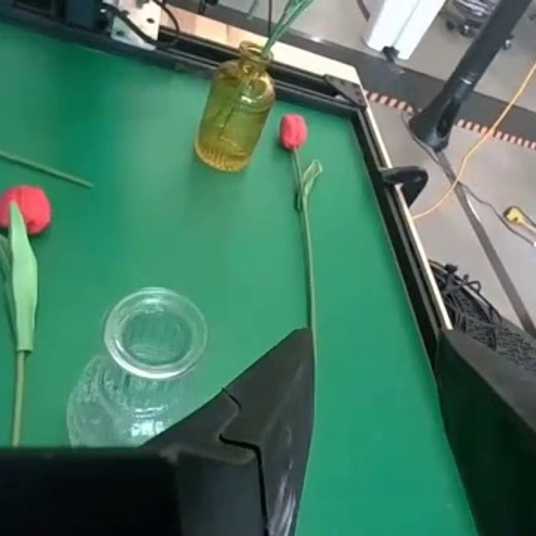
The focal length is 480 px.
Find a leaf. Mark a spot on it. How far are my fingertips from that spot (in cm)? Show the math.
Where the fingertips would meet: at (378, 353), depth: about 10.9 cm
Leaf: at (21, 252), depth: about 33.8 cm
Ahead = object depth - fingertip depth = 33.8 - 10.9 = 22.9 cm
Right of the fingertips: about -22.9 cm
Down from the fingertips: about -3.2 cm
Straight-line distance = sqrt(ahead^2 + right^2 + down^2) = sqrt(22.9^2 + (-22.9)^2 + (-3.2)^2) = 32.5 cm
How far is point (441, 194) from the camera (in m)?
2.396
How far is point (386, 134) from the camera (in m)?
2.576
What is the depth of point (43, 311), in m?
0.346
